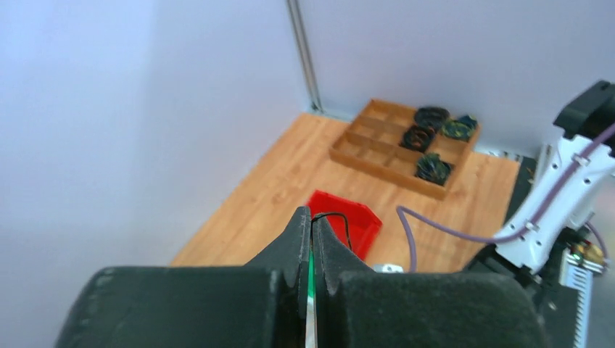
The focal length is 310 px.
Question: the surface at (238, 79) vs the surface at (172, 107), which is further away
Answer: the surface at (238, 79)

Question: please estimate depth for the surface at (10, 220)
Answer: 20.5 in

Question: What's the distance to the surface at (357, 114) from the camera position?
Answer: 43.9 in

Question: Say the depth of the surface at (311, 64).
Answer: 41.9 in

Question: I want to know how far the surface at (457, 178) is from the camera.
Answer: 32.4 in

